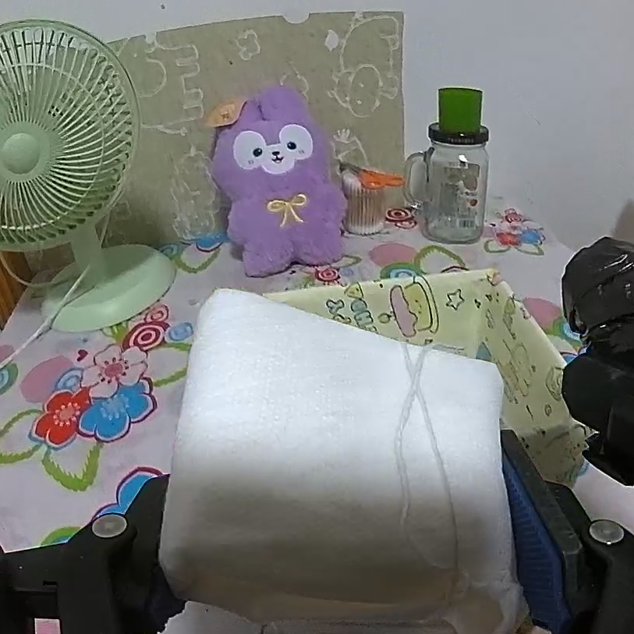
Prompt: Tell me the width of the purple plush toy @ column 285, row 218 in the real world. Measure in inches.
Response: About 4.7 inches, judging by the image.

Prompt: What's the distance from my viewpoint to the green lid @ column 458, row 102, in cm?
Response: 49.1 centimeters.

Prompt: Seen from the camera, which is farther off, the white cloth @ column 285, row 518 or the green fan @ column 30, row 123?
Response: Farther: the green fan

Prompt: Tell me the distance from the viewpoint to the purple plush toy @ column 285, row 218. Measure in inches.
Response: I'd say 19.9 inches.

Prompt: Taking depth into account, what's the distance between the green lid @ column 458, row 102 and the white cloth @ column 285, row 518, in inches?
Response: My estimate is 20.1 inches.

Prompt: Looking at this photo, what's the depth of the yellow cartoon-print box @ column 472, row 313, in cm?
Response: The yellow cartoon-print box @ column 472, row 313 sits about 34.0 centimeters away.

